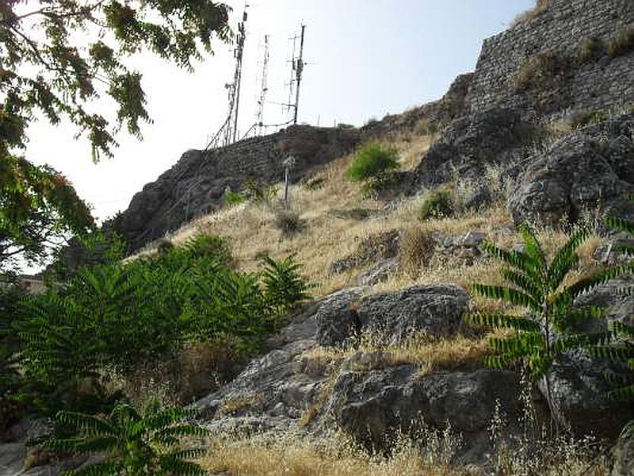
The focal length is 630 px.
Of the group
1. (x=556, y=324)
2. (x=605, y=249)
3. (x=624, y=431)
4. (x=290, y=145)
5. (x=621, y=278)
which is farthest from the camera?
(x=290, y=145)

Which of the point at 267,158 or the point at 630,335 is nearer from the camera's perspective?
the point at 630,335

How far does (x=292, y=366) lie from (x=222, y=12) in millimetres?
4048

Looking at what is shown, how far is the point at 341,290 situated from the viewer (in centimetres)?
1020

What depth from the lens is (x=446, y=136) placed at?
15523 millimetres

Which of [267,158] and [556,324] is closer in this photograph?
[556,324]

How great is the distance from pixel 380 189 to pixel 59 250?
873 centimetres

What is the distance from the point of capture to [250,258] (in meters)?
15.5

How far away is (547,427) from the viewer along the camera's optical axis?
4.97 metres

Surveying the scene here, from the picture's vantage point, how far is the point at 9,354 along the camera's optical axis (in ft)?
29.3

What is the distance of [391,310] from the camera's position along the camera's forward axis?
282 inches

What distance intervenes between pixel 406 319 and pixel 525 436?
214cm

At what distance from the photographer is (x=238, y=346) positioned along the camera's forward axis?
28.1ft

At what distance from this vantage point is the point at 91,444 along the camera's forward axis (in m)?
4.14

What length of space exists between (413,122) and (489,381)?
21.7m

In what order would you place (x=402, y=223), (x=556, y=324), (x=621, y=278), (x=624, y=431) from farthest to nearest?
(x=402, y=223) → (x=621, y=278) → (x=556, y=324) → (x=624, y=431)

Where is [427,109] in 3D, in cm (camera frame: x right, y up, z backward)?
(455, 530, -2602)

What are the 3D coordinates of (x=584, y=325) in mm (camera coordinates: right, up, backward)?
(2289, -749, -5410)

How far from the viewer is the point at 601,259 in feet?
23.2

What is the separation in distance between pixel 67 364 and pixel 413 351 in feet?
14.3

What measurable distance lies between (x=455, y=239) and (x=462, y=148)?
5465 millimetres

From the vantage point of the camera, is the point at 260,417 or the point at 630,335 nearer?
the point at 630,335

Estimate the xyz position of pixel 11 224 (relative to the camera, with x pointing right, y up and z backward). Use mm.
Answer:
(-2996, 128, -6199)
